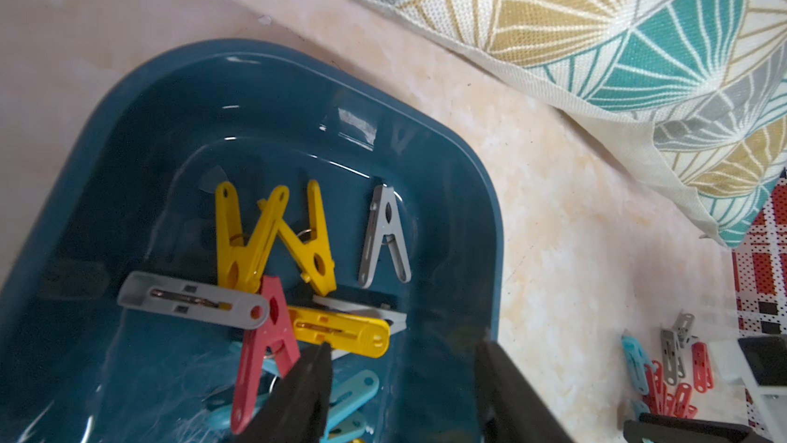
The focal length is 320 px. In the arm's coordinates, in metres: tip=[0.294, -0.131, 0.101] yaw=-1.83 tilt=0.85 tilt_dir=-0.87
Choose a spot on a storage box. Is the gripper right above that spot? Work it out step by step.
Storage box: pixel (494, 214)
Going straight down, the gripper lands at: (328, 320)
Offset right in the picture ≈ 0.070 m
Offset up in the picture ≈ 0.047 m
Picture right, in the arm's axes = (cos(yaw), sin(yaw)) = (cos(-1.83), sin(-1.83)) = (-0.256, -0.967)
Picture up, in the arm's axes = (-sin(yaw), cos(yaw)) = (0.967, -0.256)
Move = offset right · picture right + offset up · picture up = 0.070 · (-0.256, -0.967) + 0.047 · (0.967, -0.256) = (0.028, -0.080) m
Goal = tip + move = (0.294, -0.131) + (0.028, -0.080) = (0.322, -0.211) m
Length of the move = √(0.028² + (-0.080)²) = 0.085 m
Lined up (within 0.02 m)? 0.085 ≥ 0.02, so no
